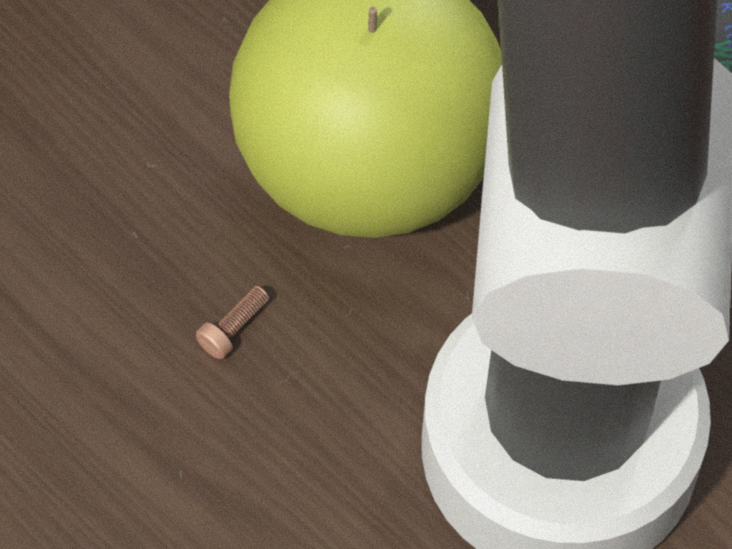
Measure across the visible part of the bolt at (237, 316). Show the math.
Actual size: about 2.6 cm
Endpoints: (205, 349), (264, 290)
Size in the image = sqrt((264 - 205)^2 + (349 - 290)^2) = 83 px
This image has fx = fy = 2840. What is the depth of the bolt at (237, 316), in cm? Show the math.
Distance from the camera = focal length * actual size / size in the image = 2840 * 2.6 / 83 = 89.0 cm
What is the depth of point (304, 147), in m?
0.823
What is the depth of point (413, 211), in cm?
83.6
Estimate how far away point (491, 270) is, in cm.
68.7
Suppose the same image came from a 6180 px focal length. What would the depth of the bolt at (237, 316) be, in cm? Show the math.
Distance from the camera = focal length * actual size / size in the image = 6180 * 2.6 / 83 = 193.6 cm
